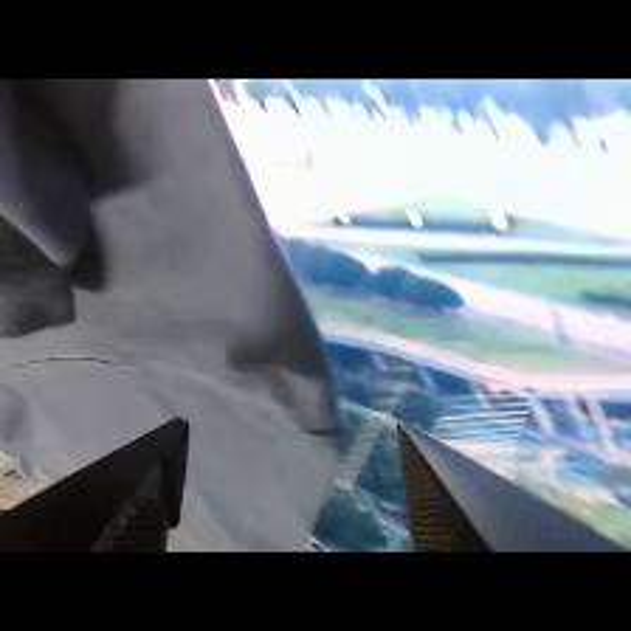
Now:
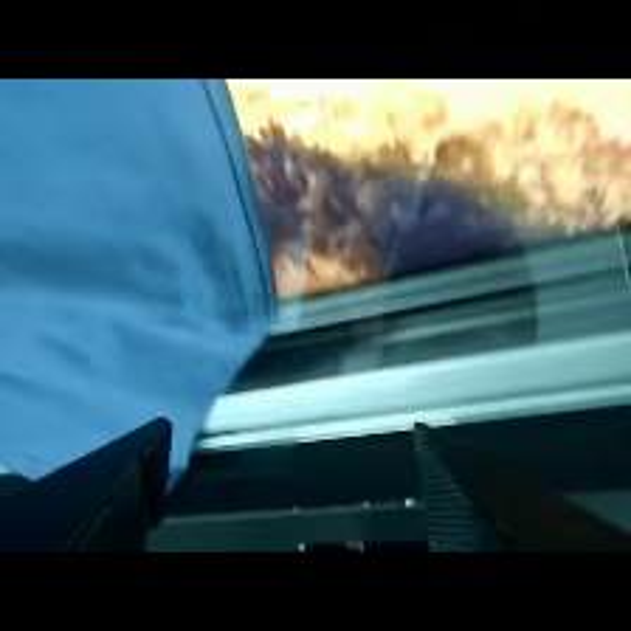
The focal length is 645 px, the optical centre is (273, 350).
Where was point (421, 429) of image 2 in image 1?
on the gripper
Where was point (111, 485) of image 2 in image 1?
on the gripper
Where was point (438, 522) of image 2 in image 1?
on the gripper
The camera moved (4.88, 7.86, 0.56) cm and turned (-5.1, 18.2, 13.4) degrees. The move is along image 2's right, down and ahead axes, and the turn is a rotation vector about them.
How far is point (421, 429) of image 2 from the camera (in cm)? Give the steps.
Match in image 1: it moves with the camera, so can't triangulate
Depth by eye ≈ 15.3 cm
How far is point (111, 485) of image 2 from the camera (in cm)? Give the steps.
Match in image 1: it moves with the camera, so can't triangulate
Depth by eye ≈ 13.3 cm
